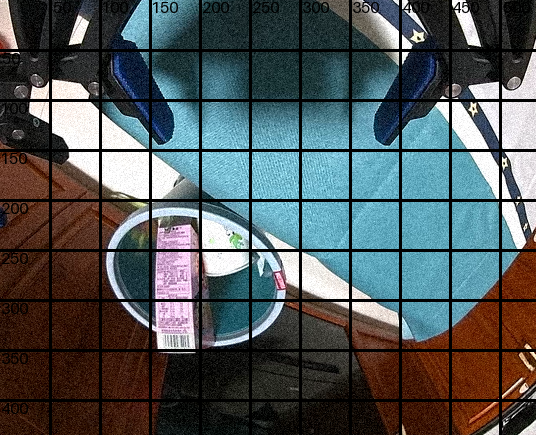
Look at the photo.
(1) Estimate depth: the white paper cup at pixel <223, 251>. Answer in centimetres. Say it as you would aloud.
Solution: Thirty-one centimetres
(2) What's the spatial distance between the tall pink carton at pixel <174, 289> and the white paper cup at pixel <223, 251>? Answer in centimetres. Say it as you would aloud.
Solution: Eight centimetres
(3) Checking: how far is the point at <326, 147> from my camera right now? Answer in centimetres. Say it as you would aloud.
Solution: Seventeen centimetres
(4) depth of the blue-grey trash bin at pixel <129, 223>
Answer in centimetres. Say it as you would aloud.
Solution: Twenty-four centimetres
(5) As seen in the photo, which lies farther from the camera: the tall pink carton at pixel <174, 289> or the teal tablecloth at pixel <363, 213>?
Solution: The tall pink carton
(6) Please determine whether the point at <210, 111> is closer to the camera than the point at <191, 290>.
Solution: Yes
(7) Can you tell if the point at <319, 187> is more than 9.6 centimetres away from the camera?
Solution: Yes
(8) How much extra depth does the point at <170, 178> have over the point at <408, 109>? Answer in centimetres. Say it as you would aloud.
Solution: Fifty-eight centimetres
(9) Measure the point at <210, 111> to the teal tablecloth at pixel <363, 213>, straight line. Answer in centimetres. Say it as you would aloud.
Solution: Fifteen centimetres
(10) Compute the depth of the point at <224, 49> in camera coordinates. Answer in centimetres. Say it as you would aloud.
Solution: Thirteen centimetres
